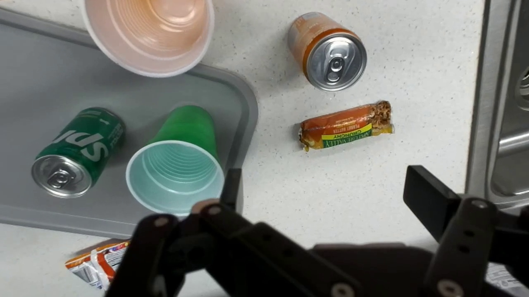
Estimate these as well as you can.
One person says the orange can at (x=327, y=50) is left of the green cup at (x=175, y=174) in the camera view; another says right. Which word did the mistaken person use: right or left?
Left.
Swinging the camera left or right: which one points it more away from the green soda can at (x=70, y=162)?
Right.
Suppose wrapping paper unrolled sideways across the frame reached the green cup at (x=175, y=174) first and the orange can at (x=327, y=50) second. Which edge, right or left, did it start at?
Left.
Pulled directly away from the camera, would the snack at (x=329, y=130) lead the way ahead of the orange can at (x=327, y=50)?
Yes.
